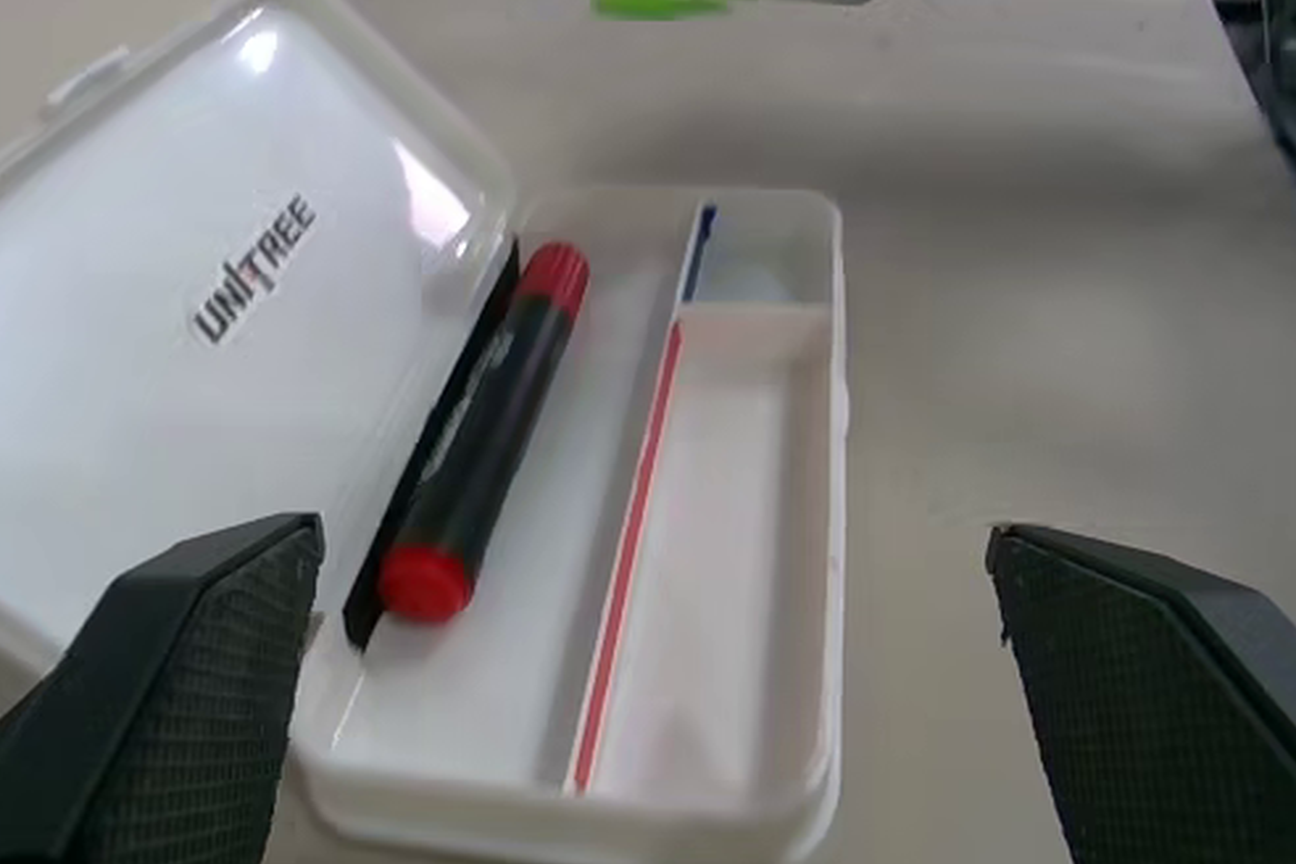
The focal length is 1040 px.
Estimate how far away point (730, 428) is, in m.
0.230
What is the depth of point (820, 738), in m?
0.153
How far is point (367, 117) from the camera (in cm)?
25.2
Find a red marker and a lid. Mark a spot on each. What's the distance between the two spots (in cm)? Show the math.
Red marker: at (428, 570), depth ≈ 19.0 cm
Lid: at (183, 320), depth ≈ 18.9 cm
Gap across the image ≈ 6.4 cm
Depth gap = 19.0 - 18.9 = 0.1 cm
Straight-line distance = √(gap across the image² + depth gap²) = √(6.4² + 0.1²) = 6.4 cm
